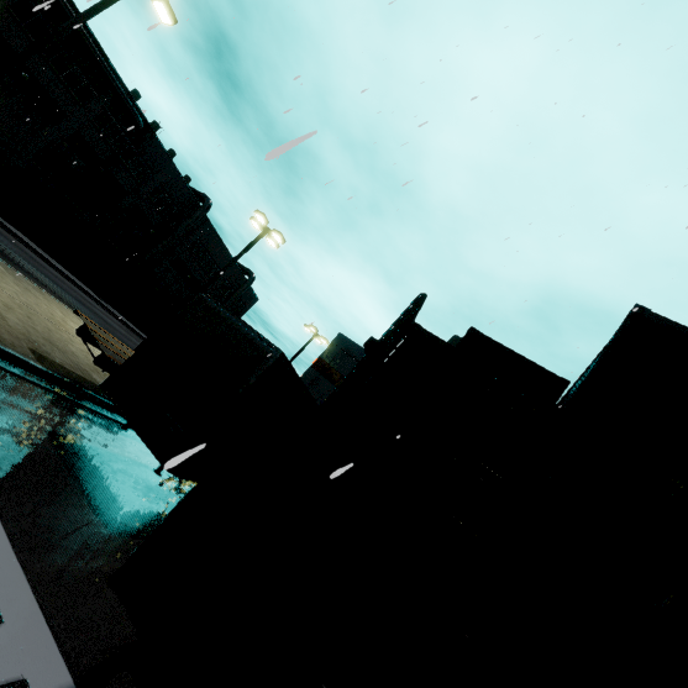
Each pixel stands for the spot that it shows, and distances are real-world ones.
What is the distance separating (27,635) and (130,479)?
208 inches

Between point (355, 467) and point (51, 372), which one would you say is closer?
point (355, 467)

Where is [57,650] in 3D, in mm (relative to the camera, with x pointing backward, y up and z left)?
(-3828, -3027, 2835)

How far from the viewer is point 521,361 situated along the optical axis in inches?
380

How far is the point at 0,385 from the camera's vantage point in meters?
7.45

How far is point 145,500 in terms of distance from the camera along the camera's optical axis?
8.39 m

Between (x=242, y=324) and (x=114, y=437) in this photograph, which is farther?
(x=114, y=437)

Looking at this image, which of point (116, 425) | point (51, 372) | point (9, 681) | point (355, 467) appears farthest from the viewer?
point (116, 425)

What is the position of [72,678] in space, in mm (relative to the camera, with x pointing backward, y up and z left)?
(-3713, -3198, 2600)

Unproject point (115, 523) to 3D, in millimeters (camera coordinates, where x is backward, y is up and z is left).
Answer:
(-6681, -3085, 3942)

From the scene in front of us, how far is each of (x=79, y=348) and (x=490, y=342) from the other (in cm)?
1386

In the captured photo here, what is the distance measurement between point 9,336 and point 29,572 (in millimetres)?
7266

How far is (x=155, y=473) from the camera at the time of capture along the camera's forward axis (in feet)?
33.8

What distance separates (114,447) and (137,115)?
116 feet

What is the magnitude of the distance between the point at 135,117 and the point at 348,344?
90.6 feet

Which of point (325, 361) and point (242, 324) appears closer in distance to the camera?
point (242, 324)

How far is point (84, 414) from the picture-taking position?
979 cm

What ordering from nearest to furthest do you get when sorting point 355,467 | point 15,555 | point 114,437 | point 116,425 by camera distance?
point 15,555
point 355,467
point 114,437
point 116,425

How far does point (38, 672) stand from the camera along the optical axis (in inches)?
138

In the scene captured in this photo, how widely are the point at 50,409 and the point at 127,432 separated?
125 inches

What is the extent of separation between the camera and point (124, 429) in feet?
36.2

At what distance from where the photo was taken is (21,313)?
11.8 m

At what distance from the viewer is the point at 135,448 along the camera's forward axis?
35.0 feet
